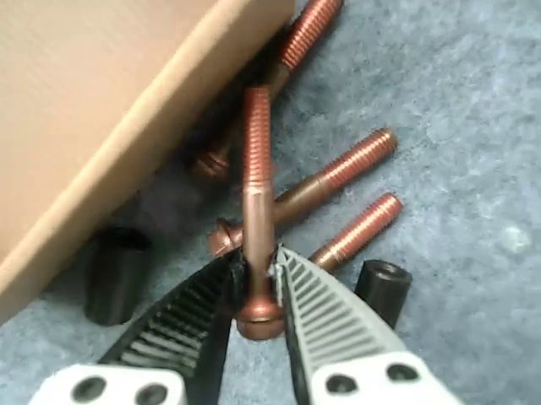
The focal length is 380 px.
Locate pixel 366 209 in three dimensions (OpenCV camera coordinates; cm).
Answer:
(3.4, 0.3, 13.7)

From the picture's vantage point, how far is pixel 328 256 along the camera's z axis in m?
0.136

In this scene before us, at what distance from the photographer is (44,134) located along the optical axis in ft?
0.456

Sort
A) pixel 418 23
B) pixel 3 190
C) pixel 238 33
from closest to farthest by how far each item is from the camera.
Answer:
pixel 238 33 → pixel 418 23 → pixel 3 190

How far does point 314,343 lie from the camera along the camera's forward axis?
0.087 metres

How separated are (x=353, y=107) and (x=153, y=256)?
0.094 m

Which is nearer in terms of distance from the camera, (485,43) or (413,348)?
(485,43)

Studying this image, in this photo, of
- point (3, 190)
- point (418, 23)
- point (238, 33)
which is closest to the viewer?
point (238, 33)

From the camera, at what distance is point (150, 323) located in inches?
3.65

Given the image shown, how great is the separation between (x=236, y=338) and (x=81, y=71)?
0.382 ft

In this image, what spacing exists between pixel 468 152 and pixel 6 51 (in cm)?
16.5

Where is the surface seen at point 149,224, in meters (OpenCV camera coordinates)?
(-0.047, 0.009, 0.147)

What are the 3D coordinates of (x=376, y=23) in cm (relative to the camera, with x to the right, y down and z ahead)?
(3.4, -5.8, 12.4)

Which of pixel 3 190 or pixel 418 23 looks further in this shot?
pixel 3 190

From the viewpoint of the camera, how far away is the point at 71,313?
15.9 cm

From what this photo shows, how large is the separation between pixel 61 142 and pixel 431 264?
0.144 metres

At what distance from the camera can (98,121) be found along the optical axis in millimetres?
136

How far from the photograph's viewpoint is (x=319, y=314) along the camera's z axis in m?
0.096

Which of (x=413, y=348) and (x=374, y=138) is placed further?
(x=413, y=348)

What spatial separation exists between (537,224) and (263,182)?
10.1 cm

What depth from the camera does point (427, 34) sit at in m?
0.124

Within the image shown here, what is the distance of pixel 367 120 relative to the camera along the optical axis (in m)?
0.132

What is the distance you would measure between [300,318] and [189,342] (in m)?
0.027
